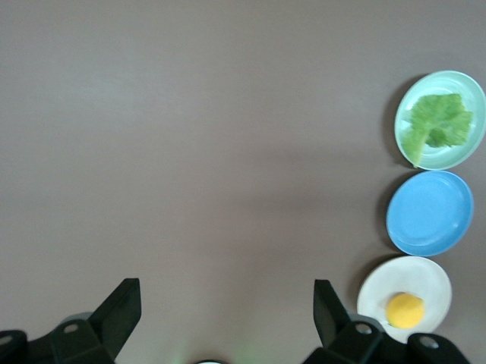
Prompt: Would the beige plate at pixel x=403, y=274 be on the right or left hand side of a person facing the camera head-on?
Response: left

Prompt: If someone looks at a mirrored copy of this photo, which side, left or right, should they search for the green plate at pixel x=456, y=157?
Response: left

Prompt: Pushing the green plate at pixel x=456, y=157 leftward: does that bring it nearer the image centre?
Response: yes

